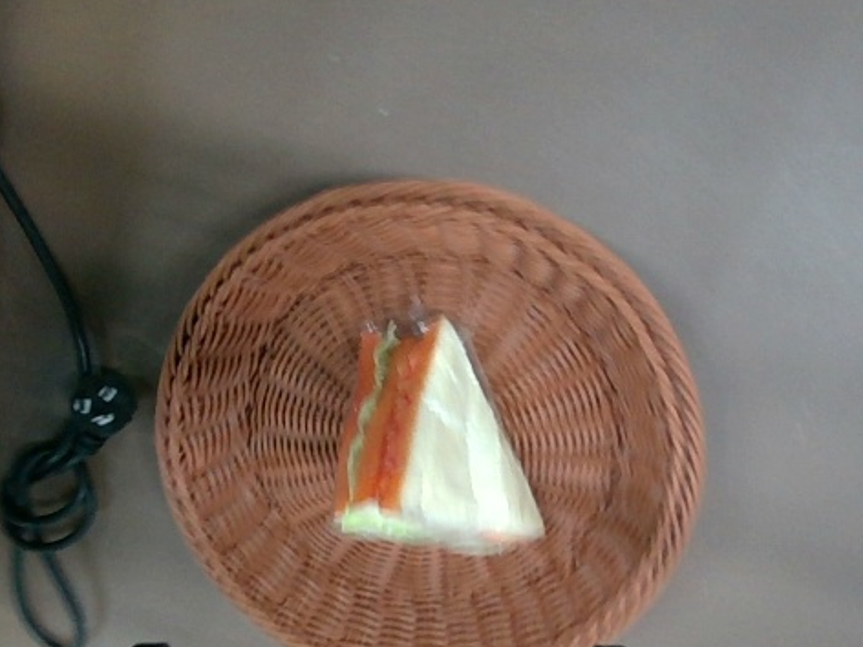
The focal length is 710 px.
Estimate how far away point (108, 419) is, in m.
0.42
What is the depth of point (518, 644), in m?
0.43
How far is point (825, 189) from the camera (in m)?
0.36
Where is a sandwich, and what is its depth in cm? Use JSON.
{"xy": [439, 446], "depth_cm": 32.6}
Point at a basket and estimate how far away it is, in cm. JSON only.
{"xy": [582, 329], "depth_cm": 38.6}
